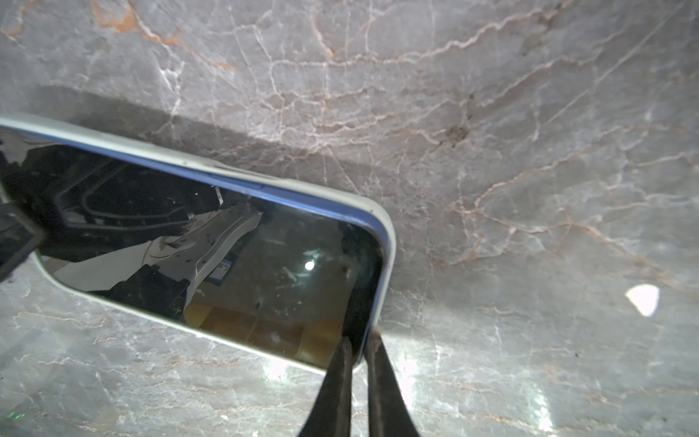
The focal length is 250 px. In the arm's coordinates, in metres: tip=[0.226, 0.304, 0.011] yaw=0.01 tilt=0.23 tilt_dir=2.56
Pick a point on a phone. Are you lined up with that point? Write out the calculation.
Phone: pixel (212, 279)
Going straight down, the gripper lands at: (357, 341)
Offset right in the image ≈ -0.060 m
Offset up in the image ≈ 0.021 m
Image right, in the arm's axes = (cos(yaw), sin(yaw)) = (cos(0.01), sin(0.01)) = (1.000, 0.010)
Image up, in the arm's axes = (-sin(yaw), cos(yaw)) = (-0.010, 1.000)
Move = offset right × image right + offset up × image up = -0.060 × (1.000, 0.010) + 0.021 × (-0.010, 1.000) = (-0.060, 0.020) m
Goal = tip + move = (0.226, 0.304) + (-0.060, 0.020) = (0.166, 0.324) m
Distance to move = √((-0.060)² + 0.020²) = 0.063 m
Lined up (within 0.02 m)? 0.063 ≥ 0.02, so no
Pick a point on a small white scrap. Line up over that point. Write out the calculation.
Small white scrap: pixel (644, 295)
Going straight down, the gripper lands at: (357, 341)
Offset right in the image ≈ 0.096 m
Offset up in the image ≈ 0.026 m
Image right, in the arm's axes = (cos(yaw), sin(yaw)) = (cos(0.01), sin(0.01)) = (1.000, 0.010)
Image up, in the arm's axes = (-sin(yaw), cos(yaw)) = (-0.010, 1.000)
Move = offset right × image right + offset up × image up = 0.096 × (1.000, 0.010) + 0.026 × (-0.010, 1.000) = (0.096, 0.027) m
Goal = tip + move = (0.226, 0.304) + (0.096, 0.027) = (0.322, 0.331) m
Distance to move = √(0.096² + 0.027²) = 0.100 m
Lined up before the move (within 0.02 m)? 0.100 ≥ 0.02, so no
